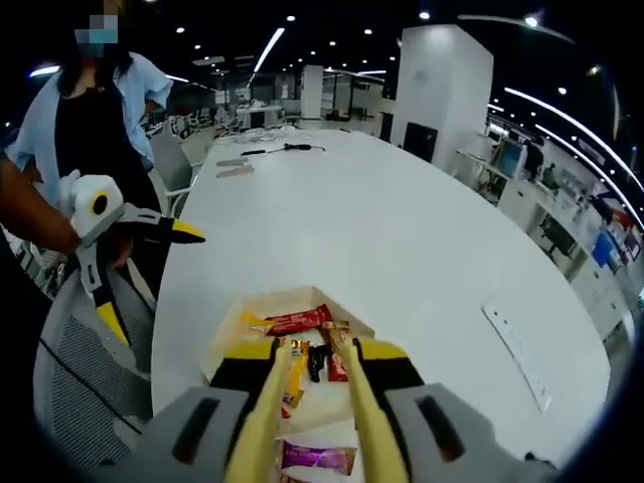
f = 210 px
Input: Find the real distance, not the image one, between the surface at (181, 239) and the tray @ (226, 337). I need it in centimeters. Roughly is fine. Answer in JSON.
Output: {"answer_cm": 14}
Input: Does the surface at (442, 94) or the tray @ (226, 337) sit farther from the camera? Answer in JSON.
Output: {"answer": "surface at (442, 94)"}
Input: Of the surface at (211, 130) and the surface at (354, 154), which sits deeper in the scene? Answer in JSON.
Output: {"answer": "surface at (211, 130)"}
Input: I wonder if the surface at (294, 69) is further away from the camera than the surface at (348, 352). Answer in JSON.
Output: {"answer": true}
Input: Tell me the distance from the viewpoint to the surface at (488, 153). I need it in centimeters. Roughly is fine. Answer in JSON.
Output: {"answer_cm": 167}
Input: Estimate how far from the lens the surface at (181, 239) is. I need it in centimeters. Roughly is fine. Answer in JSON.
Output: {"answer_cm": 23}
